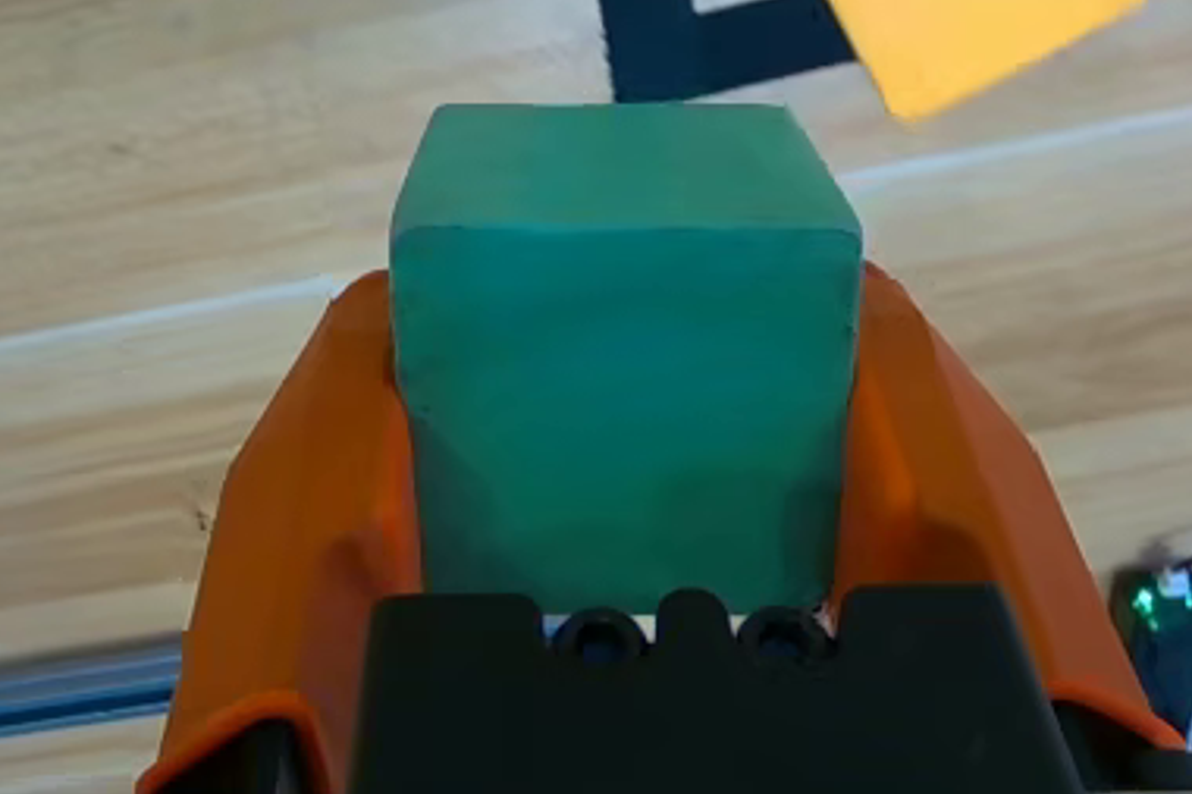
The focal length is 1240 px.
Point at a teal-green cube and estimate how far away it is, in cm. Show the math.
Location: (628, 277)
Edge pixels: (396, 357), (854, 357)
Apparent size = 854 - 396 = 458 px
Physical size ≈ 4.1 cm
Depth = focal length × physical size / apparent size = 1240 × 4.1 / 458 = 11.1 cm
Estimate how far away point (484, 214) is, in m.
0.107
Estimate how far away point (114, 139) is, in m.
0.281
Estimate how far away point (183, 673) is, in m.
0.090
